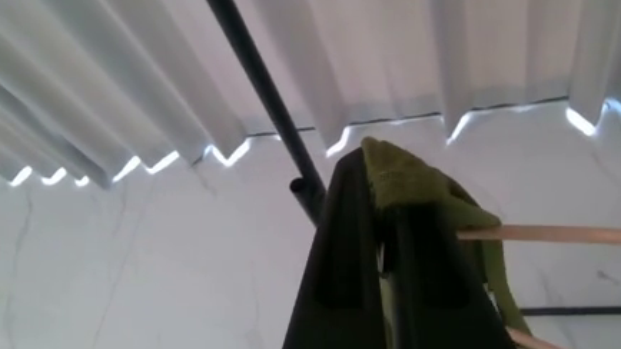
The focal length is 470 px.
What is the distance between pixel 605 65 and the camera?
47.51 inches

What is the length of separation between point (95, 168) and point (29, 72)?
0.456m

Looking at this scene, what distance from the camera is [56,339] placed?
1.535 metres

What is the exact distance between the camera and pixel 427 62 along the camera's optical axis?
54.38 inches

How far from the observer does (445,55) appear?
1.273 m

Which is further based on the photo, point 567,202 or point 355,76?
point 355,76

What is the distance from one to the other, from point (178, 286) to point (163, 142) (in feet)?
1.848

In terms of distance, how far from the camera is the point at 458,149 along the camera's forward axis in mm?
1473

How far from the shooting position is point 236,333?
4.419 feet

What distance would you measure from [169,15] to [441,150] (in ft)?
3.029

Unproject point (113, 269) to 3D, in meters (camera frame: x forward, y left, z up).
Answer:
(1.628, 0.673, -0.328)

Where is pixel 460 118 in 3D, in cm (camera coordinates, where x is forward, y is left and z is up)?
(149.2, -49.3, 18.6)

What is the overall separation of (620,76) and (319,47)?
2.848 ft

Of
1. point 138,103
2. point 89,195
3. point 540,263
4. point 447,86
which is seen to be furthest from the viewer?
point 89,195

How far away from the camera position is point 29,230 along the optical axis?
188.0 cm

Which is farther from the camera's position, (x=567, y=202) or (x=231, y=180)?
(x=231, y=180)

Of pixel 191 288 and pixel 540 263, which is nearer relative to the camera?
pixel 540 263

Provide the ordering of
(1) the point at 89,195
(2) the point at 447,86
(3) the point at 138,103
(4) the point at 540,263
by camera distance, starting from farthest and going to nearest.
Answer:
(1) the point at 89,195 → (3) the point at 138,103 → (2) the point at 447,86 → (4) the point at 540,263

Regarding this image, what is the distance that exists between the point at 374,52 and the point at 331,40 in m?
0.133

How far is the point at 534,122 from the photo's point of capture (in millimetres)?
1441

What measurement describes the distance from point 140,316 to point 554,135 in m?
1.413

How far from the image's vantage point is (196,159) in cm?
181.1

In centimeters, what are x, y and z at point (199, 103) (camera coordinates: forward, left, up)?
(158.3, 36.8, 23.9)
